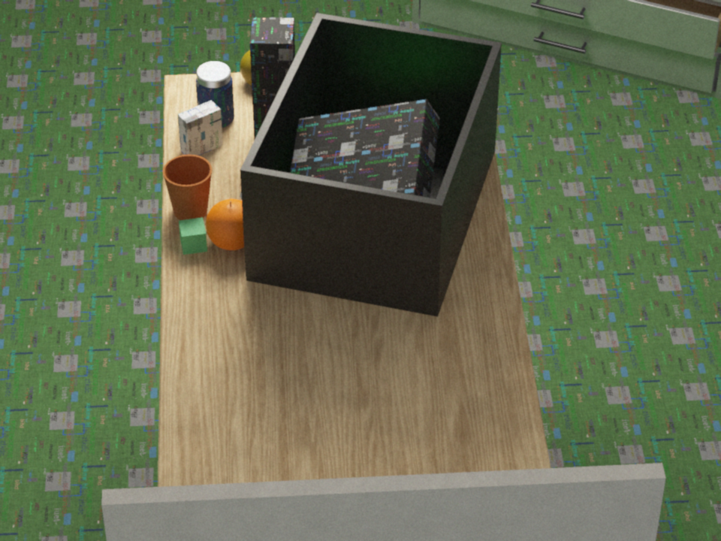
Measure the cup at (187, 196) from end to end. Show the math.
Real size ≈ 10.0 cm
Opposite edges: (187, 155), (187, 219)
Apparent size = 219 - 155 = 64 px
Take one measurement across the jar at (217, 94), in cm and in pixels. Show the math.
Real size ≈ 5.9 cm
Opposite edges: (197, 96), (233, 93)
Apparent size = √((233 - 197)² + (96 - 93)²) = 36 px
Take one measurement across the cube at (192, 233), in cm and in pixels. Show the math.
Real size ≈ 5.2 cm
Opposite edges: (190, 219), (195, 252)
Apparent size = √((195 - 190)² + (252 - 219)²) = 33 px
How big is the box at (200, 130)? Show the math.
Real size ≈ 8.1 cm
Opposite edges: (198, 105), (202, 153)
Apparent size = √((202 - 198)² + (153 - 105)²) = 48 px
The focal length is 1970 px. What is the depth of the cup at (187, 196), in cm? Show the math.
Distance from the camera = focal length · real size / apparent size = 1970 · 10.0 / 64 = 307.8 cm
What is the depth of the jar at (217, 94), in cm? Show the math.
Distance from the camera = focal length · real size / apparent size = 1970 · 5.9 / 36 = 322.9 cm
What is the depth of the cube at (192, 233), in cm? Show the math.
Distance from the camera = focal length · real size / apparent size = 1970 · 5.2 / 33 = 310.4 cm
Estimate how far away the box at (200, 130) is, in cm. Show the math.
Distance from the camera = focal length · real size / apparent size = 1970 · 8.1 / 48 = 332.4 cm
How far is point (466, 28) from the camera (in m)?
4.696
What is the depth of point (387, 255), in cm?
288.5
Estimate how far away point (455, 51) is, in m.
3.096
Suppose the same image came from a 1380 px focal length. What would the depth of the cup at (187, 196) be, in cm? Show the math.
Distance from the camera = focal length · real size / apparent size = 1380 · 10.0 / 64 = 215.6 cm
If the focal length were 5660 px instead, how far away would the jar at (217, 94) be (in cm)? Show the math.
Distance from the camera = focal length · real size / apparent size = 5660 · 5.9 / 36 = 927.6 cm
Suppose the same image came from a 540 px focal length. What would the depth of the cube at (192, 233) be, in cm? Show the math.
Distance from the camera = focal length · real size / apparent size = 540 · 5.2 / 33 = 85.1 cm
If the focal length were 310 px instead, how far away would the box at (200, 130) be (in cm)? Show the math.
Distance from the camera = focal length · real size / apparent size = 310 · 8.1 / 48 = 52.3 cm
